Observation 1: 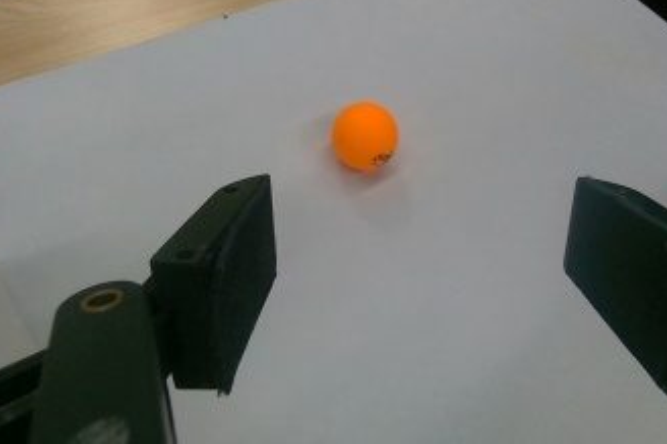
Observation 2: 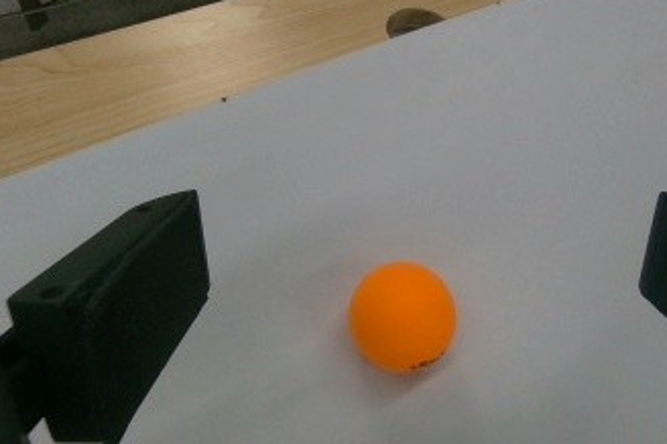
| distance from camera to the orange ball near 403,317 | 15.2 cm |
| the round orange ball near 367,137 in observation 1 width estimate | 4.0 cm |
